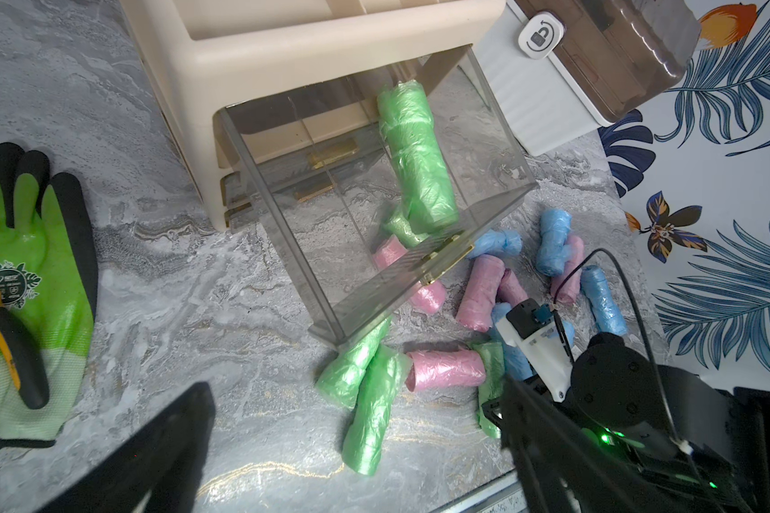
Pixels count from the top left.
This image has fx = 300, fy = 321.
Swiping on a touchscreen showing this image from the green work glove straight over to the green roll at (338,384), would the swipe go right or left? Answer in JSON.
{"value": "right"}
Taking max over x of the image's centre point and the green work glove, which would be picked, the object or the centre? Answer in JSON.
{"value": "the centre"}
